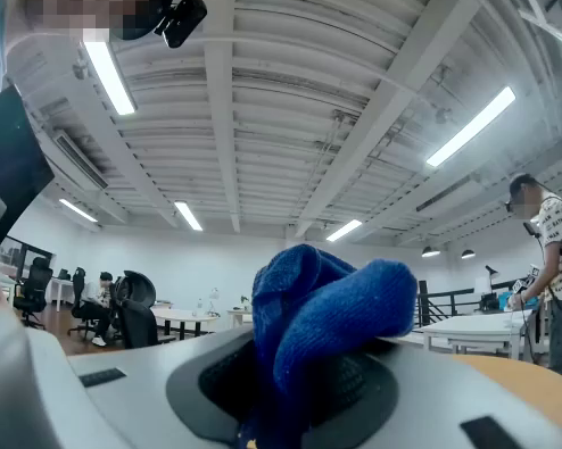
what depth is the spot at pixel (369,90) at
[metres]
~1.41 m
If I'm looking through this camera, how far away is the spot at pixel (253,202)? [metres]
~3.56 m
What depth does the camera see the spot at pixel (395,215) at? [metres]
~3.22 m
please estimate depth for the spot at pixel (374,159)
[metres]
~2.30 m
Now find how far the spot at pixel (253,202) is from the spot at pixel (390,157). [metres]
~2.64 m
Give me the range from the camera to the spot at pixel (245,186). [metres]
~3.05 m
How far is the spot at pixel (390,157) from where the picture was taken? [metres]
~2.20 m
